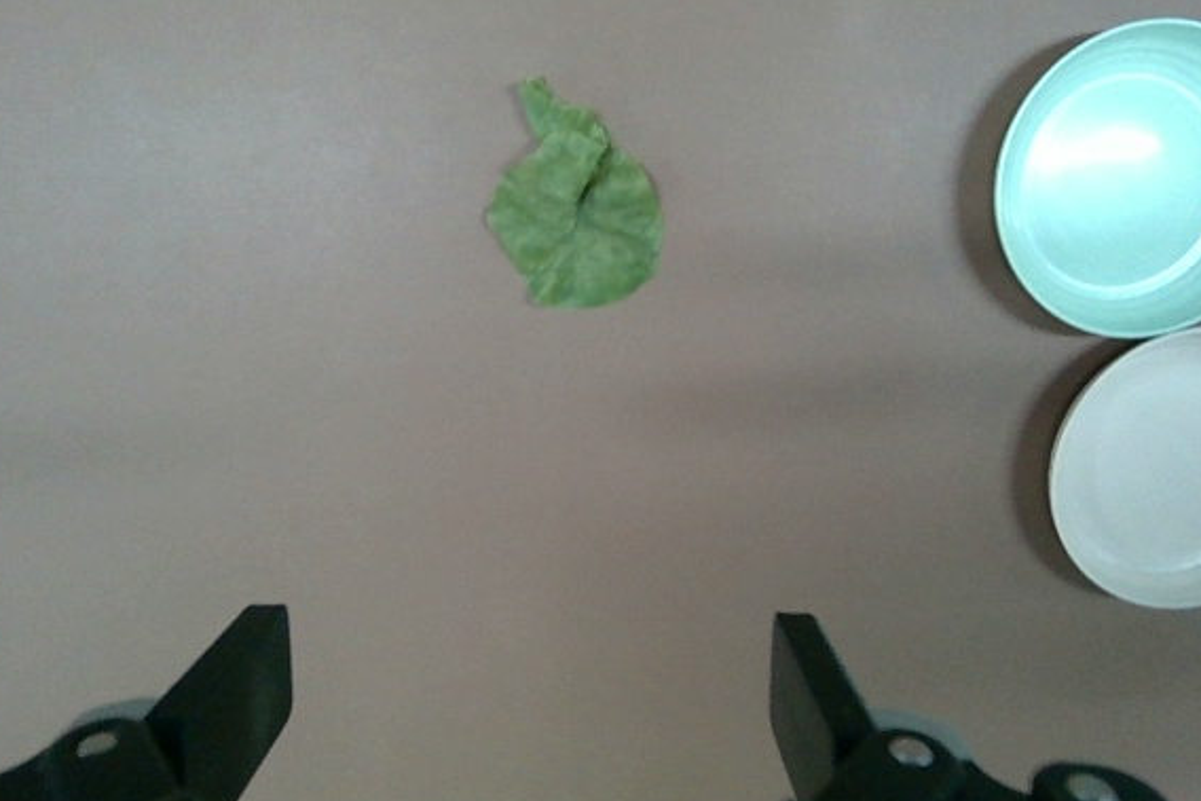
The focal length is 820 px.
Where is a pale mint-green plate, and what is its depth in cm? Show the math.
Pixel: (1123, 176)
Opposite edges: (1123, 26), (1123, 337)
Span in the image = 337 - 26 = 311 px
True span ~ 19.6 cm
Distance = focal length * true span / span in the image = 820 * 19.6 / 311 = 51.7 cm
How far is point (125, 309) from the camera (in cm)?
52.7
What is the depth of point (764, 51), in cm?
51.7
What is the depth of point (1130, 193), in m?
0.54
